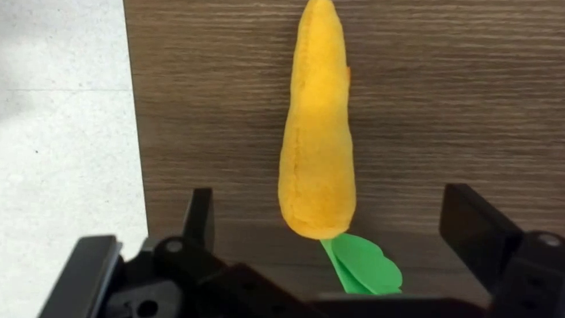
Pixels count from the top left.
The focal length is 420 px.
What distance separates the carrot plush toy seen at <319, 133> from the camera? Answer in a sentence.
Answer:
In this image, the depth of the carrot plush toy seen at <319, 133> is roughly 18.4 centimetres.
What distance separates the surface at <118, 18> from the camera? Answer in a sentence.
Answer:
In this image, the depth of the surface at <118, 18> is roughly 91.8 centimetres.
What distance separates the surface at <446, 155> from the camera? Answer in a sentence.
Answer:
In this image, the depth of the surface at <446, 155> is roughly 22.9 centimetres.
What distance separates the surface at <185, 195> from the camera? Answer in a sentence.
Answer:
In this image, the depth of the surface at <185, 195> is roughly 25.3 centimetres.
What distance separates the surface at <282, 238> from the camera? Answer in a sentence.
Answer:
In this image, the depth of the surface at <282, 238> is roughly 25.7 centimetres.
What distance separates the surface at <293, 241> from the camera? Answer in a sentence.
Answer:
In this image, the depth of the surface at <293, 241> is roughly 25.7 centimetres.
